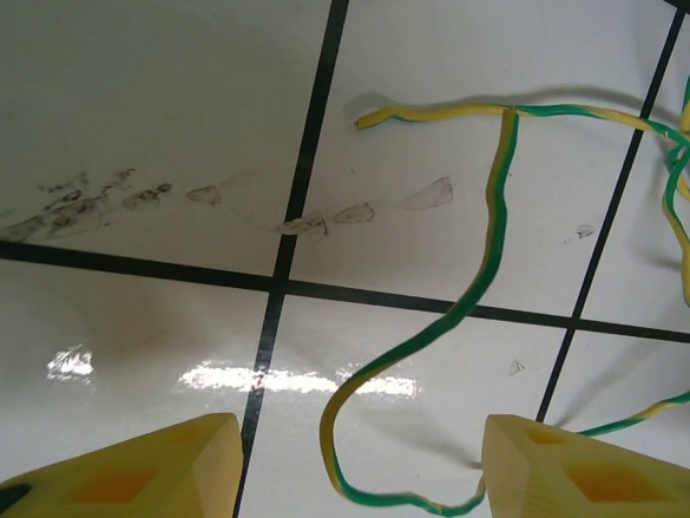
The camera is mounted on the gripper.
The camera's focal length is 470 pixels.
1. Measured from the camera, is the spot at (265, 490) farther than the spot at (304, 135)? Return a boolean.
True
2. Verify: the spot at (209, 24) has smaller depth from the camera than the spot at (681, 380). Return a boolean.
True
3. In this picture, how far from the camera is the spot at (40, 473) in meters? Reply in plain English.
0.069 m.
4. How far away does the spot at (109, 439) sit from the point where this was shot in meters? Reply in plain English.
Approximately 0.112 m.
